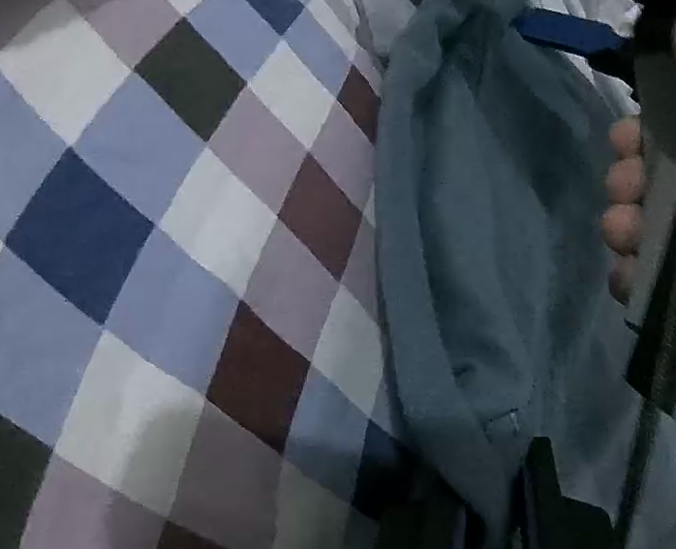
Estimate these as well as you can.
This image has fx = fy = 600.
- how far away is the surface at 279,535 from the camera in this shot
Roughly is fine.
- approx. 12 centimetres
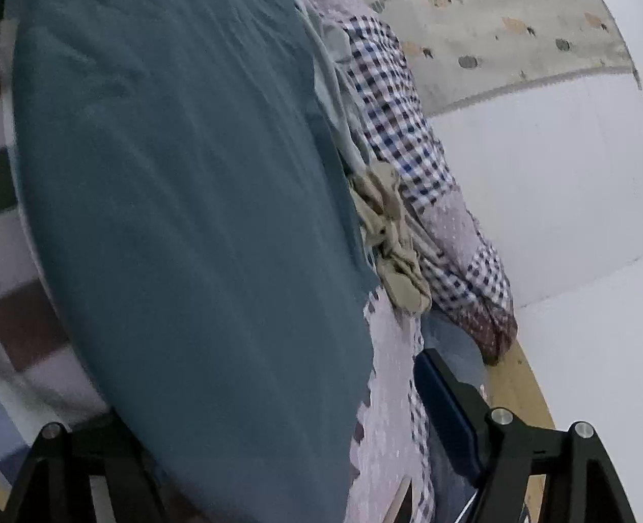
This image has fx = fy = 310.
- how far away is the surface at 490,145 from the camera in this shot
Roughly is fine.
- approx. 121 centimetres
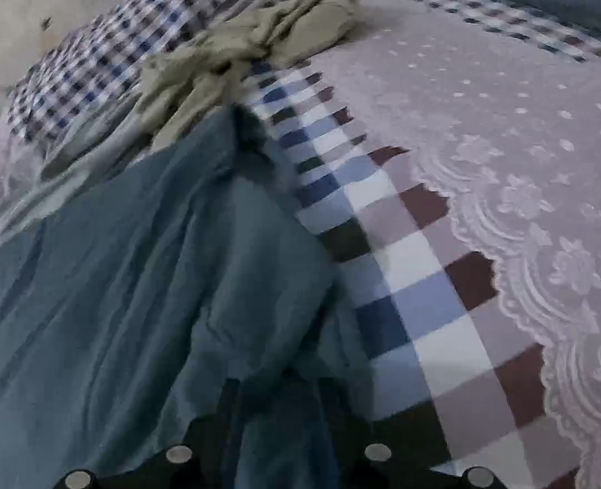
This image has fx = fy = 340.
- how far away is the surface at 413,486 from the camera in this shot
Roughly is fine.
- approx. 6 centimetres
